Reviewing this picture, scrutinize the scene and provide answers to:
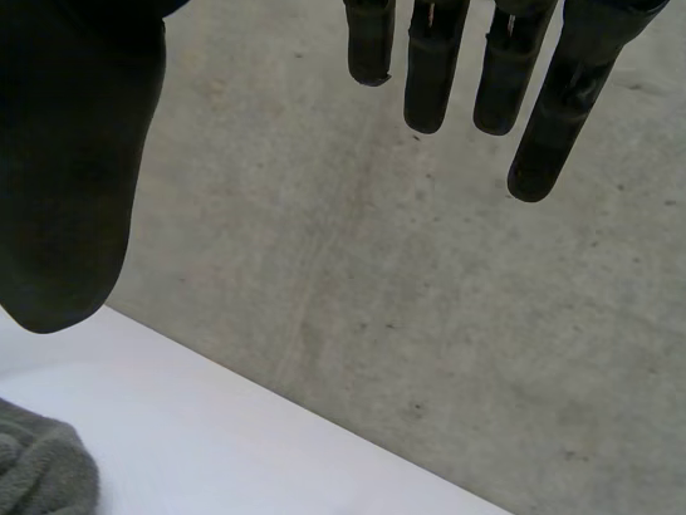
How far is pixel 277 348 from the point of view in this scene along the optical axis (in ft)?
2.476

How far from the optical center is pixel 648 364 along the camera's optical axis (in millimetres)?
597

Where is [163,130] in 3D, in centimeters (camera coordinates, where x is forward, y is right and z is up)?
(80.5, -29.1, 20.8)

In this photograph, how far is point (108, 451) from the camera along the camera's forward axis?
534mm

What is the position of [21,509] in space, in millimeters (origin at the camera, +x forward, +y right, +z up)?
(335, -217, -170)

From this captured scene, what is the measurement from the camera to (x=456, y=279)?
0.667 metres

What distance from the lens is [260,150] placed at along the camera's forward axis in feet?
2.464

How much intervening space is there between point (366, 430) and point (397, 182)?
35.6 centimetres

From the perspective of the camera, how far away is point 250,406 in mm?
697

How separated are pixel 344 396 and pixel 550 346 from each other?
0.963 feet

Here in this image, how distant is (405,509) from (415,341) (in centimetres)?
21.1

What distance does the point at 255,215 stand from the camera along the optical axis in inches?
29.85

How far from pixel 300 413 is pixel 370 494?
161 mm

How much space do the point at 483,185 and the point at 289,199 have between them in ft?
0.915

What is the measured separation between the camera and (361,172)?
0.703 m

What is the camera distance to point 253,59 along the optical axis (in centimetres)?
75.0

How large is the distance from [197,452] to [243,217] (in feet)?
1.130

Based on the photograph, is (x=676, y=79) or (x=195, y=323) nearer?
(x=676, y=79)

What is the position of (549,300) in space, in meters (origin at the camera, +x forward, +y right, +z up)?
(0.631, 0.265, -0.056)
